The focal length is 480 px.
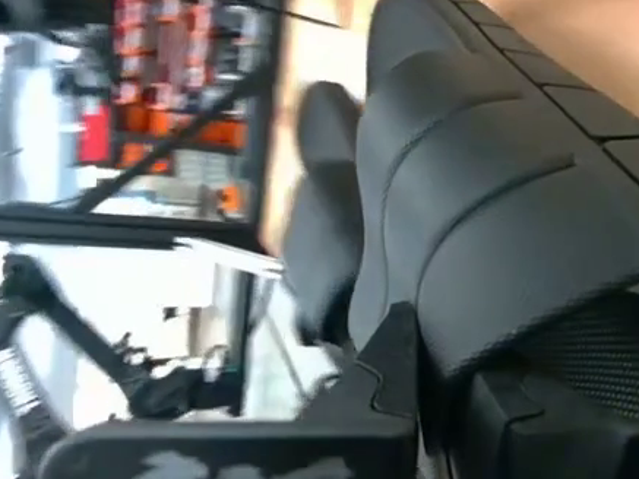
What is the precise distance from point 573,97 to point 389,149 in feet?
0.157

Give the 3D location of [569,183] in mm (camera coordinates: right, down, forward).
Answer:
(47, -11, 84)

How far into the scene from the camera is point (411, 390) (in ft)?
0.211

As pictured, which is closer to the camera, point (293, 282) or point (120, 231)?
point (293, 282)

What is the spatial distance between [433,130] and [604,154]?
3.8 centimetres

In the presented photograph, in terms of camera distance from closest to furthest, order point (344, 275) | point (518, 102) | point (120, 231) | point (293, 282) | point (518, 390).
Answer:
point (518, 390) < point (518, 102) < point (344, 275) < point (293, 282) < point (120, 231)

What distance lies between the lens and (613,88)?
0.480 ft

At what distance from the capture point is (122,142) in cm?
249.1

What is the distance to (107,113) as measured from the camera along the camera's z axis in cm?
237.9

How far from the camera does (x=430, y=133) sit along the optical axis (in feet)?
0.363

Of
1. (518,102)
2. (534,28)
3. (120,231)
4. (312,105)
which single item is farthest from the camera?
(120,231)

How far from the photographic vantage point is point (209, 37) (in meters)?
2.176

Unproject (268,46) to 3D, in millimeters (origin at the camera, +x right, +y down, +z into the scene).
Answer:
(-63, -248, 621)

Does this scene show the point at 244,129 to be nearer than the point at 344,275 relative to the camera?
No

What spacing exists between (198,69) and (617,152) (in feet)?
7.652

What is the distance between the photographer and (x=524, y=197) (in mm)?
85

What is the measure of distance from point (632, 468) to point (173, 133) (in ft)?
2.106

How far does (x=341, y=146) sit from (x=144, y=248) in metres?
0.405

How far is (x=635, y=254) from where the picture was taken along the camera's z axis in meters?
0.071

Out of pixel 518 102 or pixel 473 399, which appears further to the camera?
pixel 518 102

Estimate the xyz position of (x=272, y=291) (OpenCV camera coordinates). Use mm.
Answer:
(-58, 67, 621)

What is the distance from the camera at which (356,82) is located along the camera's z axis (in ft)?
1.205

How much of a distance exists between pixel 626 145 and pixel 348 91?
272 mm
